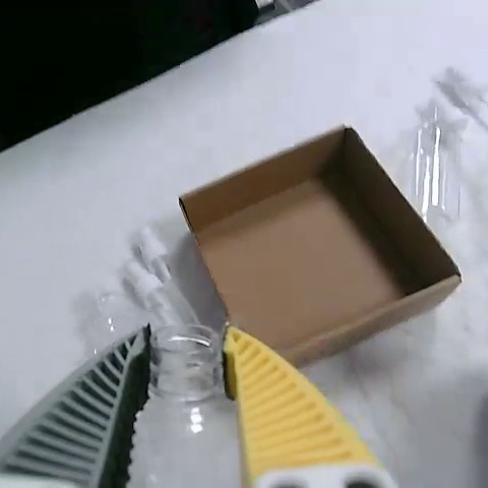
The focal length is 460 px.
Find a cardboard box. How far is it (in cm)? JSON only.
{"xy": [321, 258], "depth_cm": 37.7}
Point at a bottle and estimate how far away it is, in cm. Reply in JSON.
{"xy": [186, 437], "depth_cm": 34.3}
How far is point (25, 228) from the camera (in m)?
0.43
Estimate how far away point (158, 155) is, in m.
0.44
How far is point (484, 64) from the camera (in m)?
0.44
